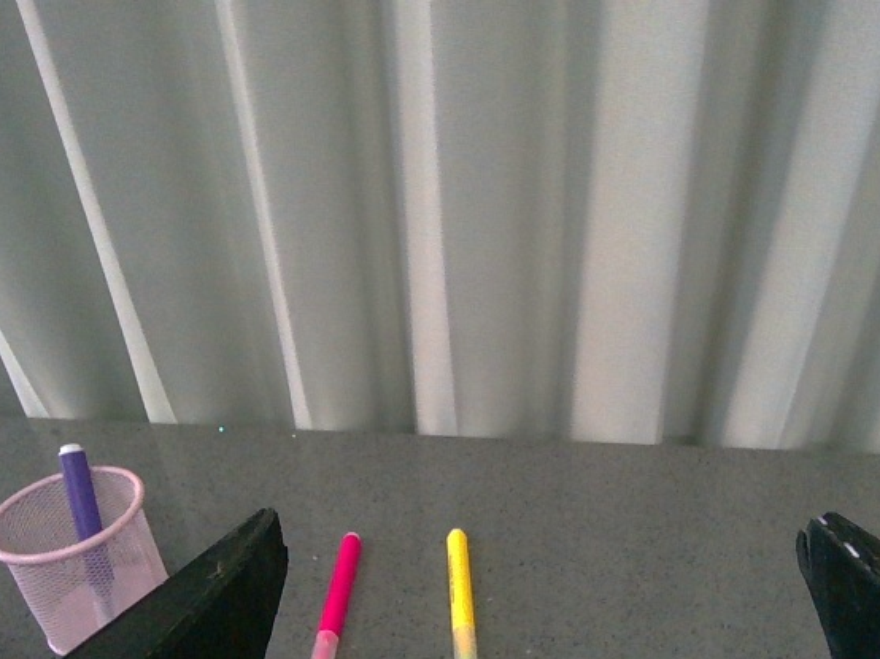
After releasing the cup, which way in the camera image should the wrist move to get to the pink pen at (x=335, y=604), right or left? right
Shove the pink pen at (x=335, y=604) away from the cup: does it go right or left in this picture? right
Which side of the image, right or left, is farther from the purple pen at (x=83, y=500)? right
